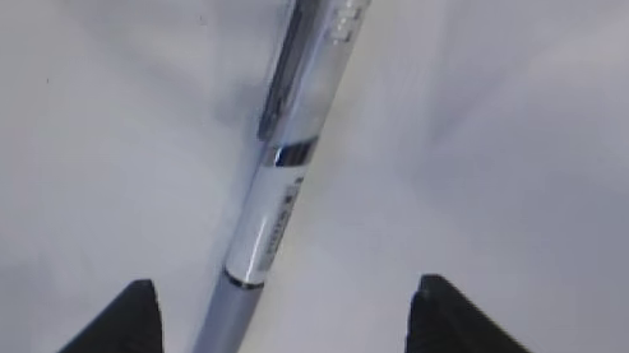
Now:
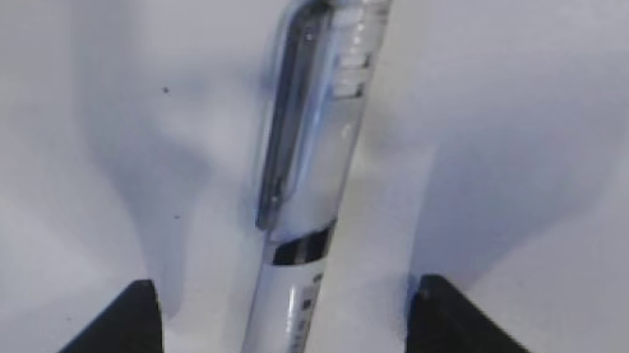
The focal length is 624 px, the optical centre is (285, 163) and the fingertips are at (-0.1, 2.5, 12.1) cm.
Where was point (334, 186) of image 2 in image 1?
[322, 108]
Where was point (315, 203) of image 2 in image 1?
[305, 119]
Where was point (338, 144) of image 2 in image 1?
[329, 75]
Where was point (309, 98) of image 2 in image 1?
[310, 38]
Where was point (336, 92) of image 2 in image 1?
[331, 34]
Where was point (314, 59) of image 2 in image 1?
[318, 9]
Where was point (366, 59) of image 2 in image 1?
[357, 12]
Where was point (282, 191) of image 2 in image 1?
[281, 109]
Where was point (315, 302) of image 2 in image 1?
[295, 200]
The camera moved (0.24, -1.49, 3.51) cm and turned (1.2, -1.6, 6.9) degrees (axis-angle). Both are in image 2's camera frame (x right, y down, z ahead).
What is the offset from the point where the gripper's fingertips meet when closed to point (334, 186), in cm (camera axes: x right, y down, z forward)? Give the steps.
In image 1: (322, 108)
Lens distortion: small
Corrected for the turn = (322, 108) rotated by (-1.2, 1.6, -6.9) degrees = (333, 116)
Disparity in y = 116 - 186 = -70 px
Pixels from centre = 116 - 163 = -47 px
Depth = (focal length * move down - pixels from centre * move ahead) / disparity = (624 * (-1.49) - (-47) * 3.51) / (-70) = (-929.76 - (-164.97)) / (-70) = -764.79 / (-70) = 10.9 cm
Right of the camera = (x - centre x) * depth / focal length = (334 - 285) * 10.9 / 624 = 0.9 cm
Down from the camera = (y - centre y) * depth / focal length = (186 - 163) * 10.9 / 624 = 0.4 cm
From the fingertips = (right, down, depth) - fingertips = (0.9, 0.4, 10.9) - (-0.1, 2.5, 12.1) = (1.0, -2.1, -1.2) cm
Between the fingers? no
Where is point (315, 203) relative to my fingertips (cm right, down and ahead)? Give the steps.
In image 1: (305, 119)
Lens distortion: small
Corrected for the turn = (305, 119) rotated by (-1.2, 1.6, -6.9) degrees = (318, 129)
Disparity in y = 129 - 203 = -74 px
Pixels from centre = 129 - 163 = -34 px
Depth = (focal length * move down - pixels from centre * move ahead) / disparity = (624 * (-1.49) - (-34) * 3.51) / (-74) = (-929.76 - (-119.34)) / (-74) = -810.42 / (-74) = 11.0 cm
Right of the camera = (x - centre x) * depth / focal length = (315 - 285) * 11.0 / 624 = 0.5 cm
Down from the camera = (y - centre y) * depth / focal length = (203 - 163) * 11.0 / 624 = 0.7 cm
From the fingertips = (right, down, depth) - fingertips = (0.5, 0.7, 11.0) - (-0.1, 2.5, 12.1) = (0.6, -1.8, -1.1) cm
Between the fingers? no
